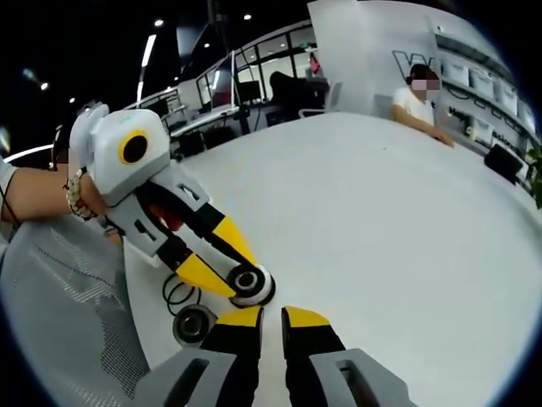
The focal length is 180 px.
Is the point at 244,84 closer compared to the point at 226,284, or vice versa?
the point at 226,284

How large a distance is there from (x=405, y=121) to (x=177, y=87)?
14.444 feet

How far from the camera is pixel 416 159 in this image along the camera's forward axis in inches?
11.84

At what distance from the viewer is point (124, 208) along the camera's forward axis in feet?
0.37

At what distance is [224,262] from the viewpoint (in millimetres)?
179

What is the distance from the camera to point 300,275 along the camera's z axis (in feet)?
0.50

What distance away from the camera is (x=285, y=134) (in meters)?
0.54

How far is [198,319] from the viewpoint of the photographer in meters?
0.11

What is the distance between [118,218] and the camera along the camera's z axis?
10.9 centimetres

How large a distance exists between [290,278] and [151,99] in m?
4.63

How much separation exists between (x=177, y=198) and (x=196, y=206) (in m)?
0.02

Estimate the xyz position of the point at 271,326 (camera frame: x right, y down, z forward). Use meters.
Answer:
(0.000, 0.096, 0.119)

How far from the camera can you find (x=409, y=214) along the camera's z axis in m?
0.18

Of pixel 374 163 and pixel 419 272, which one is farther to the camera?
pixel 374 163

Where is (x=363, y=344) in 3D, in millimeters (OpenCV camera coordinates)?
(69, 102, 91)

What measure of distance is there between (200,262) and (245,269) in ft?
0.13

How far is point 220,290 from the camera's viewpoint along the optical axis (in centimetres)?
11.9

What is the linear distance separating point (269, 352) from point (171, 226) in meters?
0.15

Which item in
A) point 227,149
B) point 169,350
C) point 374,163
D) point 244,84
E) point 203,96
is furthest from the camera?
point 203,96

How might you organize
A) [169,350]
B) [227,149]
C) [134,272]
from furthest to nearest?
[227,149] → [134,272] → [169,350]

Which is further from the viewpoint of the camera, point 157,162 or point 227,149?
point 227,149

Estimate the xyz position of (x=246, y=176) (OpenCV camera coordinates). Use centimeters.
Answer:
(-4.6, -5.1, 33.4)

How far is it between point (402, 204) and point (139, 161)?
29.8 cm
